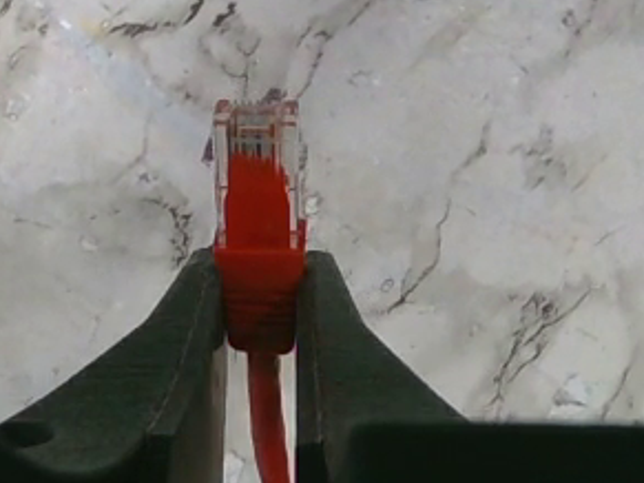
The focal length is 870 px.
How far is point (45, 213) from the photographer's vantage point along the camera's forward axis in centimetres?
20.5

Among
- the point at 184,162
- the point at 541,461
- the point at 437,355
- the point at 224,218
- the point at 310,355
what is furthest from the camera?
the point at 437,355

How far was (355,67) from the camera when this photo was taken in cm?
20.8

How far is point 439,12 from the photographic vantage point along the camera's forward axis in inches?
8.19

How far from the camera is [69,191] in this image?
8.06 inches

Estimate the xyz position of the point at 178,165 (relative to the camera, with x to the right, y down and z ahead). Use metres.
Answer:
(-0.035, -0.019, 0.208)

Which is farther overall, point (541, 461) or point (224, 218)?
point (224, 218)

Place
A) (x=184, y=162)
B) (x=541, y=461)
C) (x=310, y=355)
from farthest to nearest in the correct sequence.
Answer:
(x=184, y=162) > (x=310, y=355) > (x=541, y=461)

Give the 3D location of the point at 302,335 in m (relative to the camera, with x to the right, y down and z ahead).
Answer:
(-0.003, 0.012, 0.111)

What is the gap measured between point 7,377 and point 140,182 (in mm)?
59

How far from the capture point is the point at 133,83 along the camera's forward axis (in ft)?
0.655

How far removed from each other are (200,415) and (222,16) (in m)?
0.123

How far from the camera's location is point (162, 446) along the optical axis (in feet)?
0.246

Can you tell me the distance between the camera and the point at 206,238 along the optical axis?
0.703 ft

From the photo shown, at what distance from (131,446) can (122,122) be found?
142 mm

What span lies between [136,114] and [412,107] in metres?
0.067

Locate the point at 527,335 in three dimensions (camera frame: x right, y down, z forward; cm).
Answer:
(5.6, 2.5, 23.9)

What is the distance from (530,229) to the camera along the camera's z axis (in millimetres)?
230

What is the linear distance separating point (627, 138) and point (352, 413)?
0.557 feet

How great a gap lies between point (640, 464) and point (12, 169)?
0.189 metres

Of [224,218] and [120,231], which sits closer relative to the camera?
[224,218]

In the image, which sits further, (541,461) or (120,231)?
(120,231)

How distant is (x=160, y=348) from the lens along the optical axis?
100 millimetres
